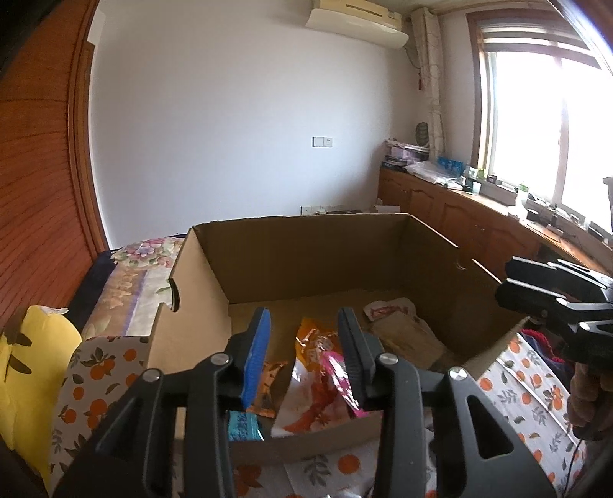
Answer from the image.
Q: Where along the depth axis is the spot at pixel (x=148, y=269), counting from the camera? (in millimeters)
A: 782 millimeters or so.
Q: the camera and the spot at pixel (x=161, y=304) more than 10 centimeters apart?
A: yes
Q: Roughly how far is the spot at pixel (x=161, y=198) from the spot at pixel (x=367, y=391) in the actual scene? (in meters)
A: approx 1.960 meters
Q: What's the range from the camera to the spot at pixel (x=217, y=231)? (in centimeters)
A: The camera is 26.9 centimeters from the spot at pixel (x=217, y=231).
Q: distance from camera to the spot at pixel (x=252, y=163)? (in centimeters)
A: Depth: 169.4 centimeters.
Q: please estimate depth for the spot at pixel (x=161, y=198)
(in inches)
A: About 62.1 inches.
